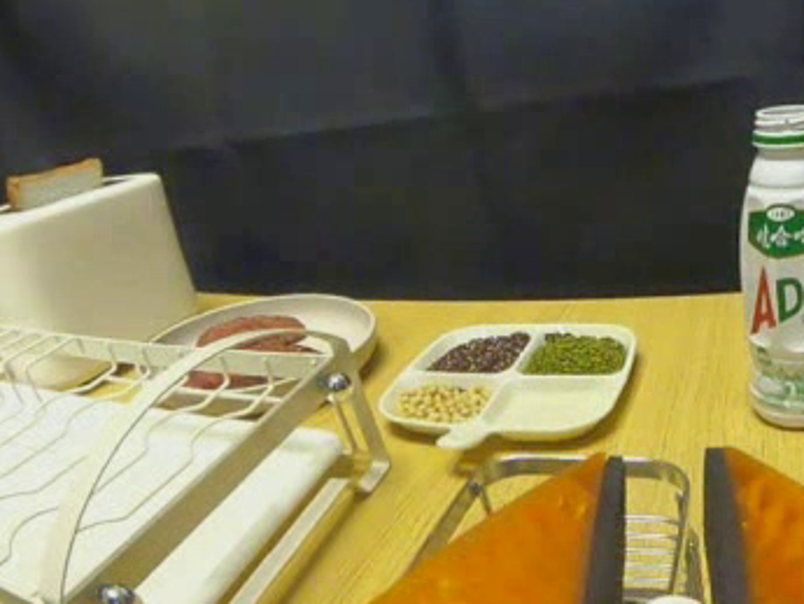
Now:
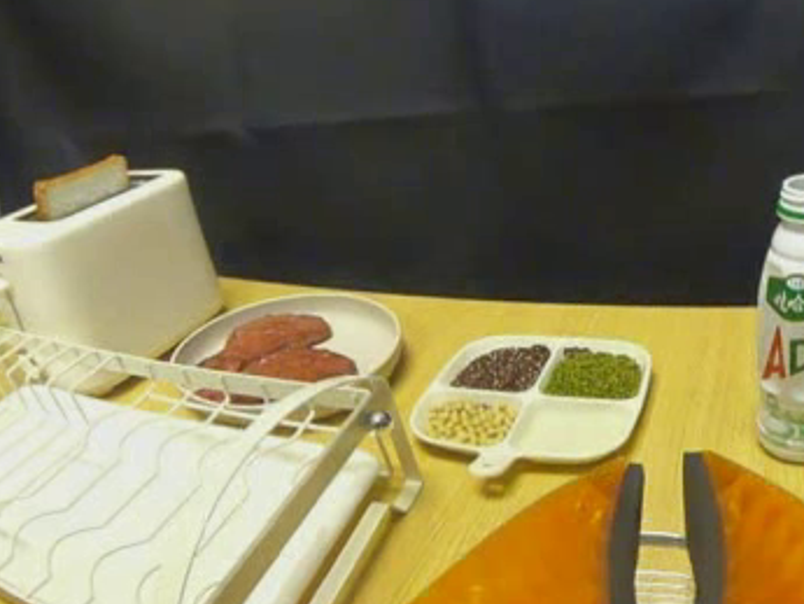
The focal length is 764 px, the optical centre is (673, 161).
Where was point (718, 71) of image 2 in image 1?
[695, 58]
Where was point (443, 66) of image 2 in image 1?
[420, 67]
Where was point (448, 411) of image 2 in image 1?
[421, 394]
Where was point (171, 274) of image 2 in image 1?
[144, 278]
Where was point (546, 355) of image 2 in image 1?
[526, 341]
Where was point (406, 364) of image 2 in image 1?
[380, 355]
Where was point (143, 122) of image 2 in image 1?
[126, 141]
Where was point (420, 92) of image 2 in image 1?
[398, 94]
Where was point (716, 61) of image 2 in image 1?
[693, 49]
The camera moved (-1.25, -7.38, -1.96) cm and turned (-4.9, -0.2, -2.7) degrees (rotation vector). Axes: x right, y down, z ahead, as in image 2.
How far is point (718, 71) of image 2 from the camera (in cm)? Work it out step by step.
Match in image 1: (695, 58)
Lens distortion: too large to triangulate
Depth ≈ 73.1 cm
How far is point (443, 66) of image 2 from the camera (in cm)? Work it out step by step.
Match in image 1: (420, 67)
Lens distortion: too large to triangulate
Depth ≈ 75.0 cm
